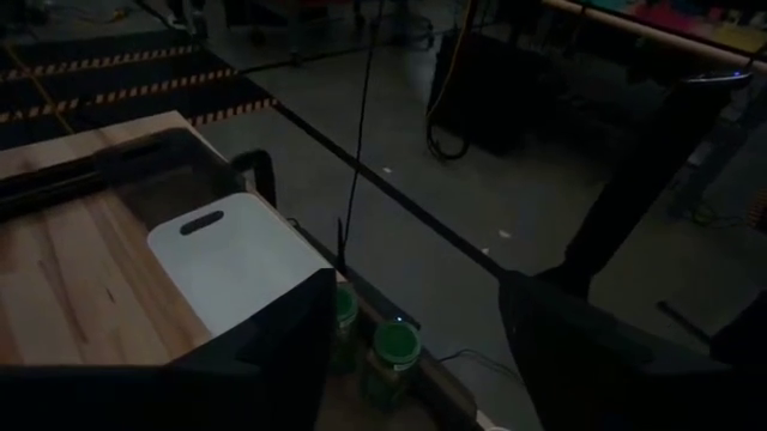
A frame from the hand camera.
**Question:** Vertical offset of the green-lidded jar at 392,354 w.r.t. gripper axis, end-effector frame. Tell me briefly.
**Answer:** Roughly 181 millimeters down.

**Question:** how far left-right is the green-lidded jar at 392,354 relative to the hand
Tell me briefly.
**Answer:** About 5 millimeters to the left.

**Question:** Along the approach axis only, how far from the fingertips to the green-lidded jar at 392,354? Tell me briefly.
**Answer:** Approximately 185 millimeters.

